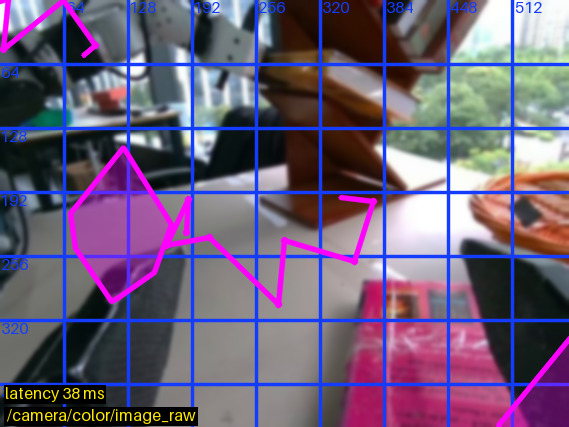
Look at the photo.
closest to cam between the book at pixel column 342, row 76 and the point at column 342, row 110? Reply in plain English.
the book at pixel column 342, row 76
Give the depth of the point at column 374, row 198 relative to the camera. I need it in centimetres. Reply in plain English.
62.0 centimetres or so.
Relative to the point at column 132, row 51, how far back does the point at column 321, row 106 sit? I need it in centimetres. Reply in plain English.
I'd say 11.7 centimetres.
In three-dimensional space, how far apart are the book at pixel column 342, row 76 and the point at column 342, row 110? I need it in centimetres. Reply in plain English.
Close to 13.5 centimetres.
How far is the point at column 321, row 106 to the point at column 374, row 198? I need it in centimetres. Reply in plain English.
My estimate is 18.0 centimetres.
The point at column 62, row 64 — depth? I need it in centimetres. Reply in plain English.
That's 38.9 centimetres.
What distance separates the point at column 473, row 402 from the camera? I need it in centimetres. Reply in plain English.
Approximately 22.3 centimetres.
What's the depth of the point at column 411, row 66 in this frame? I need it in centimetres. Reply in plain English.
The depth is 58.7 centimetres.
